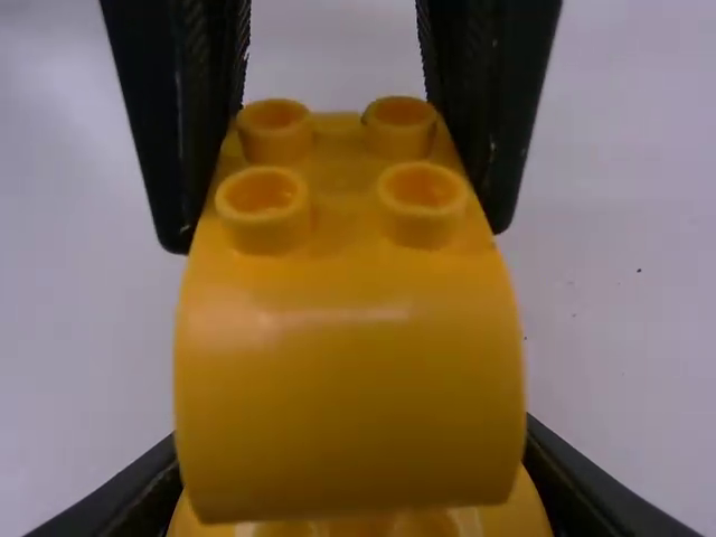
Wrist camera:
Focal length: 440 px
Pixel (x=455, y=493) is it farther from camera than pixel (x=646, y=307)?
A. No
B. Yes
A

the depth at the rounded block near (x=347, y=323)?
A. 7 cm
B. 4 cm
B

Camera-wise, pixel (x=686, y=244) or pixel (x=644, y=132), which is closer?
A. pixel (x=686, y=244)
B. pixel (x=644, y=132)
A

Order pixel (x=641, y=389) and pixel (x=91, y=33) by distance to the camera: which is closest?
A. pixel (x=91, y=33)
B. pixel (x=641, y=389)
B

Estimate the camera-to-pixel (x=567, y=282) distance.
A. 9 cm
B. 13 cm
B

